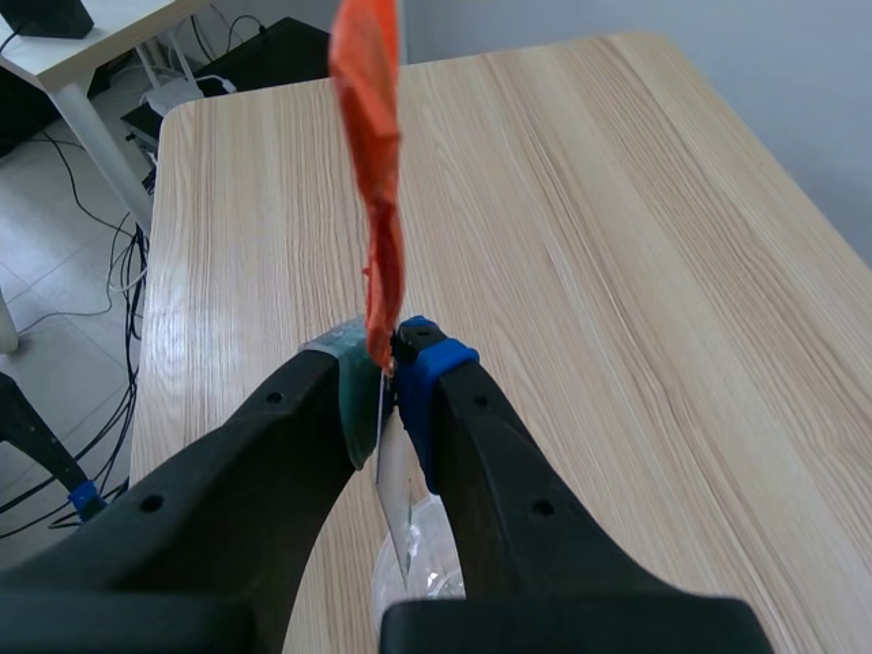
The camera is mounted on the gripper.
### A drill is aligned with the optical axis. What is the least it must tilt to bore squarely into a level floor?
33 degrees

